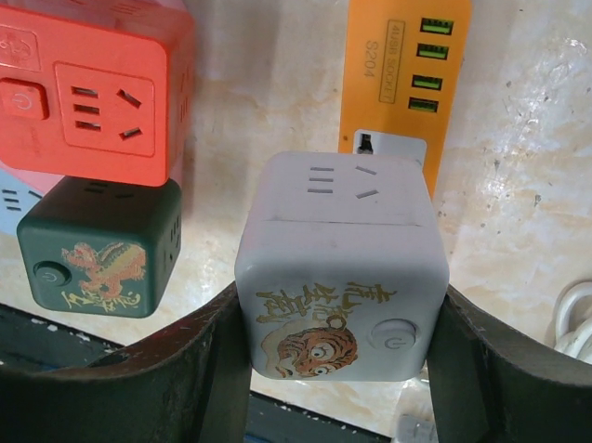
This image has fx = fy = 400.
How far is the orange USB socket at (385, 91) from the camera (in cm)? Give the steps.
True size ≈ 4.8 cm
Opposite edges: (342, 88), (454, 96)
Size in the image = √((454 - 342)² + (96 - 88)²) = 112 px
Distance = focal length × true size / size in the image = 400 × 4.8 / 112 = 17.1 cm
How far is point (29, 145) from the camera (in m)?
0.146
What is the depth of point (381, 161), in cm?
13.4
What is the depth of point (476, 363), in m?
0.078
